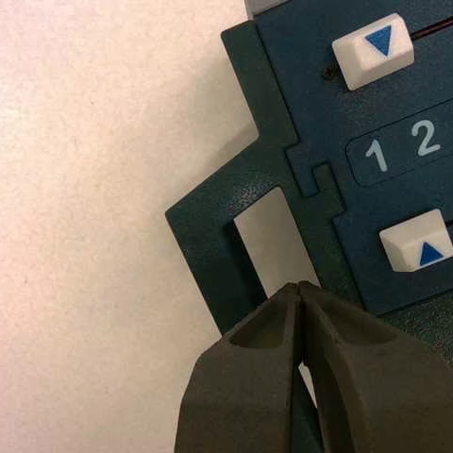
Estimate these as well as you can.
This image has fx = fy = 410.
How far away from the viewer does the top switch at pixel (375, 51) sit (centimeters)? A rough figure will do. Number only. 10
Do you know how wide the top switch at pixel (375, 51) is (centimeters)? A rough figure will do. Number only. 2
